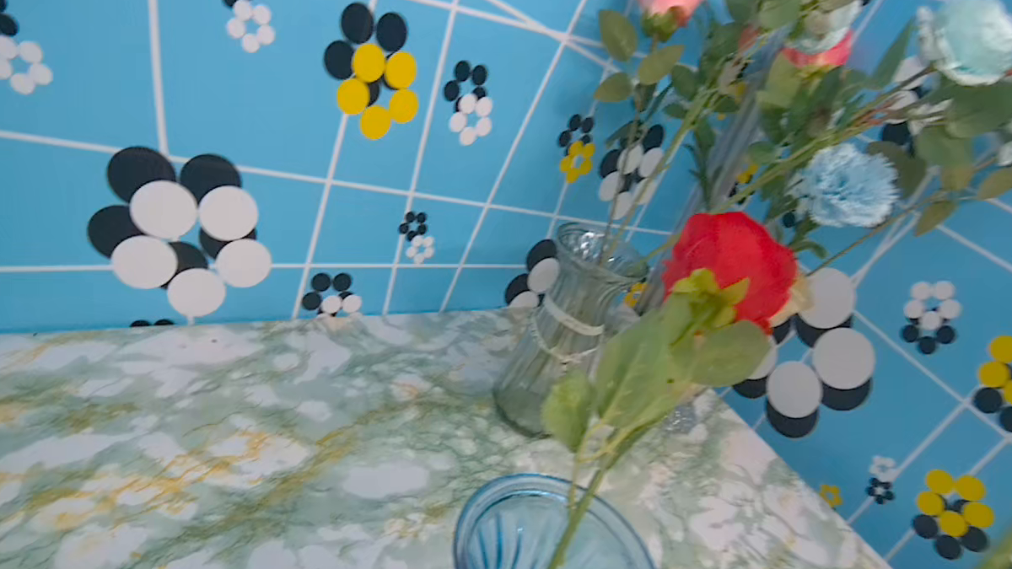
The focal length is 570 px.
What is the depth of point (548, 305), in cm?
59.6
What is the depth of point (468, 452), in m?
0.611
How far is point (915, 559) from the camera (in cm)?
72.0
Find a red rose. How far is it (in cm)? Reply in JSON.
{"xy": [729, 264], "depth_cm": 33.2}
